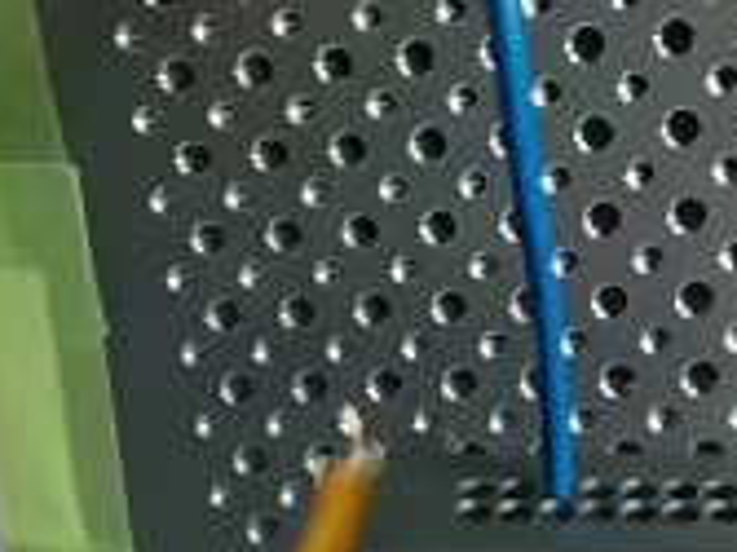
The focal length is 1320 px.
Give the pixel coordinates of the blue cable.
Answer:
[518,130]

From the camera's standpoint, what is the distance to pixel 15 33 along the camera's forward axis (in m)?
0.342

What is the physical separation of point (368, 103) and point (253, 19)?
3.3cm

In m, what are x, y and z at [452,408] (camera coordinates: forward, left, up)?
(0.331, -0.021, -0.033)

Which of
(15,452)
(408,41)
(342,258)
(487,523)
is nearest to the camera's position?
(487,523)

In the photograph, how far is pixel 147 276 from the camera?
13.77 inches

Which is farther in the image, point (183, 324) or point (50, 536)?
point (50, 536)

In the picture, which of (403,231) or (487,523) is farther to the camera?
(403,231)

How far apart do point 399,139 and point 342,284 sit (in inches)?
1.59

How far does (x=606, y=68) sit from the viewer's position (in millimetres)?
293

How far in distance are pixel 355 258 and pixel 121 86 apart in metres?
0.070

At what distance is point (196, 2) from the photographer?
0.323m

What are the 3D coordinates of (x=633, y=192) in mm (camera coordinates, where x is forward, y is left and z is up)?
(299, -60, 19)

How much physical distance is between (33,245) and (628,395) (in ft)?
0.517

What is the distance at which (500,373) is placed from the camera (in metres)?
0.324

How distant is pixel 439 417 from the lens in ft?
1.094

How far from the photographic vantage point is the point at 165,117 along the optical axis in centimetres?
33.5

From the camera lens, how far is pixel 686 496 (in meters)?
0.117
